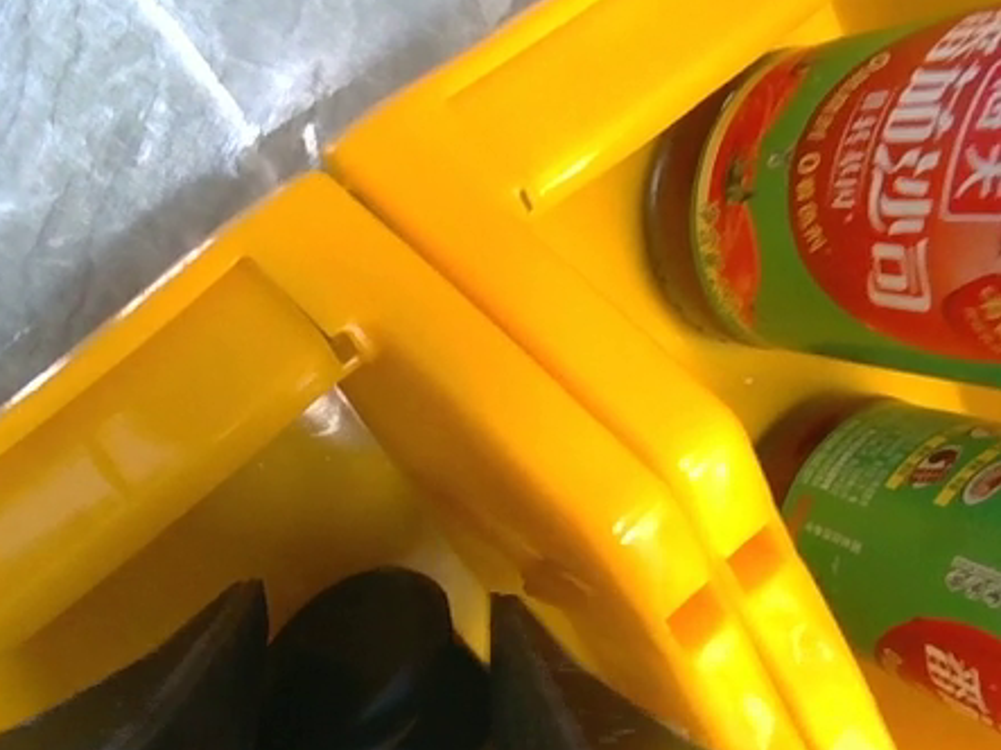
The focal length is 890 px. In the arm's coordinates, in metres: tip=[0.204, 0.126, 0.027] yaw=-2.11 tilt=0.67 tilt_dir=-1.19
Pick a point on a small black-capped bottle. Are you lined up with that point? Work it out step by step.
Small black-capped bottle: at (376, 708)
Spot straight below the gripper: (379, 610)
Gap right in the image ≈ -0.009 m
Gap up in the image ≈ -0.005 m
Image right, in the arm's axes = (cos(yaw), sin(yaw)) = (cos(-2.11), sin(-2.11)) = (-0.513, -0.858)
Image up, in the arm's axes = (-sin(yaw), cos(yaw)) = (0.858, -0.513)
Move = gap right * image right + gap up * image up = -0.009 * (-0.513, -0.858) + (-0.005) * (0.858, -0.513) = (0.000, 0.010) m
Goal = tip + move = (0.204, 0.126) + (0.000, 0.010) = (0.204, 0.136) m
Length of the move = sqrt(0.000^2 + 0.010^2) = 0.010 m
Lined up (within 0.02 m)? 0.010 < 0.02, so yes
